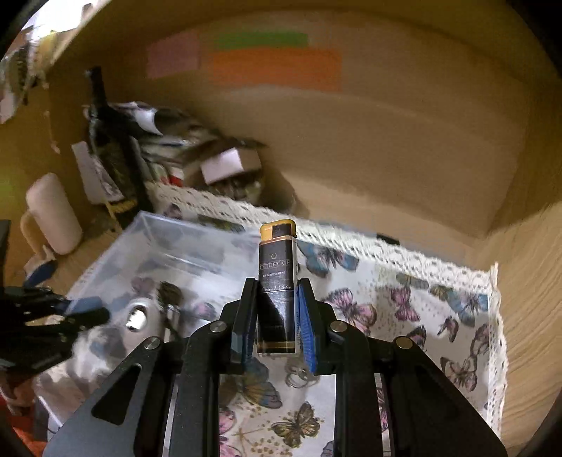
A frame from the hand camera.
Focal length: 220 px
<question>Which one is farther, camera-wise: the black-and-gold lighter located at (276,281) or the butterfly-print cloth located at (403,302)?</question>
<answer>butterfly-print cloth</answer>
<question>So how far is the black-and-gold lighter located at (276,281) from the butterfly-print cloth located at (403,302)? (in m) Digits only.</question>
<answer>0.208</answer>
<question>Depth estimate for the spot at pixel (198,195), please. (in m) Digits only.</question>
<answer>0.312</answer>
